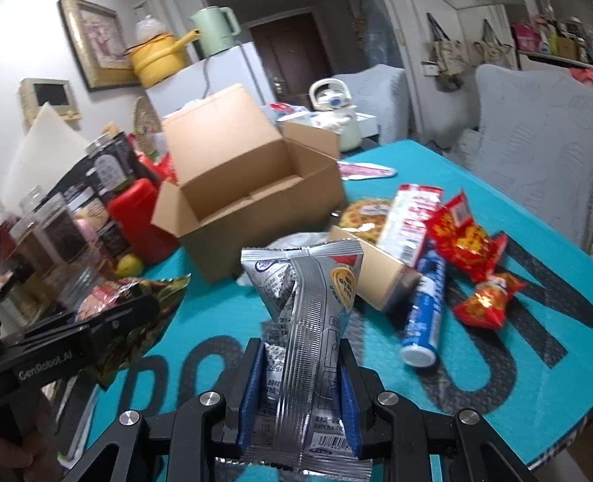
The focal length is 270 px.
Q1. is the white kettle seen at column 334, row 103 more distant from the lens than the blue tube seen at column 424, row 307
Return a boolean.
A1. true

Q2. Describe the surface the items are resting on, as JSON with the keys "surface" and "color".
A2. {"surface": "table", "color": "teal"}

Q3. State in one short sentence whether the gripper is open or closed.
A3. The gripper is closed around an item.

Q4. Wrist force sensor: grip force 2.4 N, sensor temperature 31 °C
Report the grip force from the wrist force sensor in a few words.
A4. 2.4 N

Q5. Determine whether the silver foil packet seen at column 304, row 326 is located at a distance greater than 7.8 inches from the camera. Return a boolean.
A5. false

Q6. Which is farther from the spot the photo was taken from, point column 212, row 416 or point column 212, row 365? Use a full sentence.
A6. Measured from the camera, the farther of point column 212, row 416 and point column 212, row 365 is point column 212, row 365.

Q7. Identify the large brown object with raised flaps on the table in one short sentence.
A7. It is an open cardboard box.

